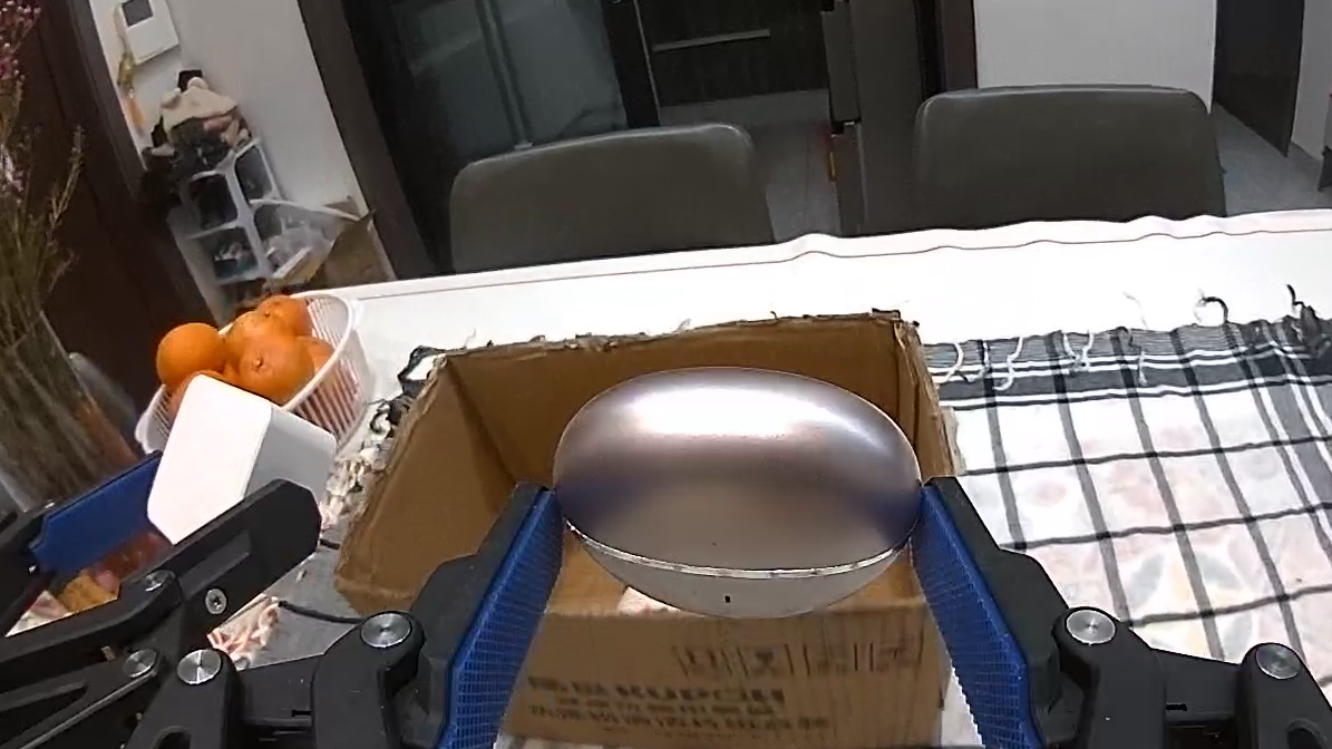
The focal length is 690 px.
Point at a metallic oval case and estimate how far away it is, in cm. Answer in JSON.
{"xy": [726, 490], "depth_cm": 10.4}
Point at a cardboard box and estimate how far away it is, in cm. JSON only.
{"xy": [621, 667], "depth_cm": 22.0}
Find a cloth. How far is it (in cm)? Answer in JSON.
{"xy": [1234, 485], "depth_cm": 34.1}
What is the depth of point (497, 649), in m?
0.083
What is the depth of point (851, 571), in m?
0.109
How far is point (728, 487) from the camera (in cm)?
10.4
